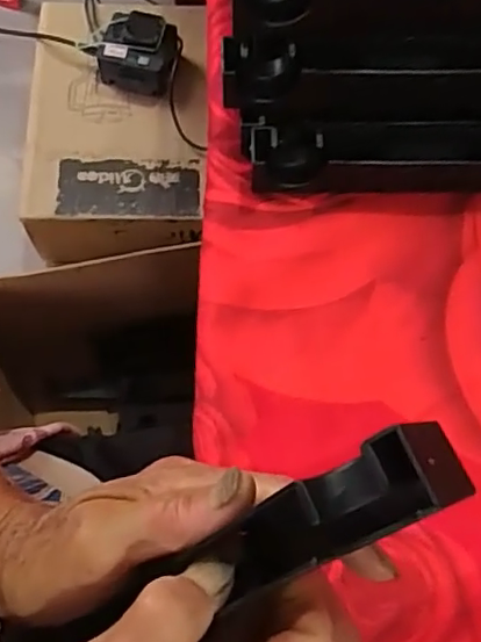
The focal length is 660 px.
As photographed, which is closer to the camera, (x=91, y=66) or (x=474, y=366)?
(x=474, y=366)

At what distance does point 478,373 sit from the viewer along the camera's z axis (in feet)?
1.130

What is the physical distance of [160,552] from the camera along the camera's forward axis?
0.220 metres

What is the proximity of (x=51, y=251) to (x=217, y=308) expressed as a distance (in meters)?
0.467

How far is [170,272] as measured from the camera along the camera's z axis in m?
0.723

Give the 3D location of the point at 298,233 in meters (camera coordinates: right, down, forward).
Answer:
(0.033, -0.050, 0.377)

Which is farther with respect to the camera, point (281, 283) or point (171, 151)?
point (171, 151)

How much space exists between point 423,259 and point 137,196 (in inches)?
17.87

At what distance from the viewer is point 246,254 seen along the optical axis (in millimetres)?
370

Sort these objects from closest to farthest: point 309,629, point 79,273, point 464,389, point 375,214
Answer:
point 309,629
point 464,389
point 375,214
point 79,273

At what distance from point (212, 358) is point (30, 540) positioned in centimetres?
13.9

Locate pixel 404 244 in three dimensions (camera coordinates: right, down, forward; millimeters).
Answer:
(92, -43, 373)

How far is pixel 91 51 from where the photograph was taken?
0.796 m

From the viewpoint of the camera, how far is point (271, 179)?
381mm

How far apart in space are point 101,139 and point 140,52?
111 millimetres

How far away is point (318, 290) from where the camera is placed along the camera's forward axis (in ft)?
1.186

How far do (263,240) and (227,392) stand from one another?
91 millimetres

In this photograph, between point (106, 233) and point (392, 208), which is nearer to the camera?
point (392, 208)

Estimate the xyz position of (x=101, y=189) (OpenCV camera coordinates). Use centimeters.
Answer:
(-15.9, -15.0, 75.3)

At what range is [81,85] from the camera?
0.817m

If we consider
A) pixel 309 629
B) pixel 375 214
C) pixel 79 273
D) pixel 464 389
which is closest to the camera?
pixel 309 629

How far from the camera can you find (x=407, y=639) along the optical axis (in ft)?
0.949

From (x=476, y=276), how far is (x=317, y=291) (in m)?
0.088
